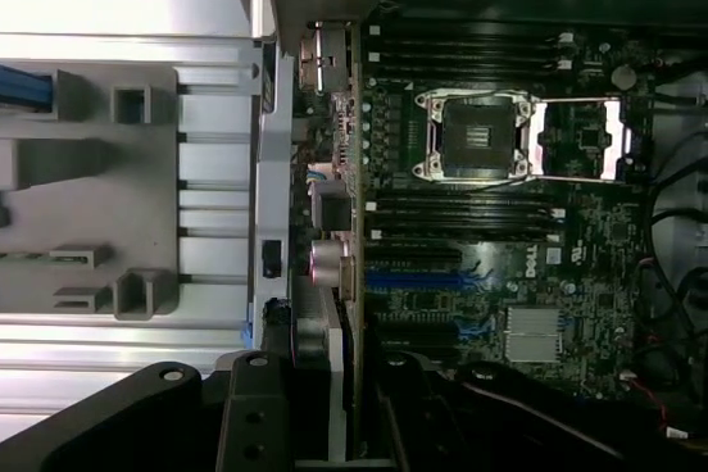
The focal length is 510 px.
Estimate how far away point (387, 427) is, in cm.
8.4
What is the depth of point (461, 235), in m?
0.405
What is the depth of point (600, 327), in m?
0.412
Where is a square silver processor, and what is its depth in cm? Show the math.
Pixel: (532, 327)
Edges: (505, 334), (559, 334)
Apparent span = 559 - 505 = 54 px
Actual span ≈ 4.5 cm
Distance from the camera = focal length * actual span / apparent span = 510 * 4.5 / 54 = 42.5 cm
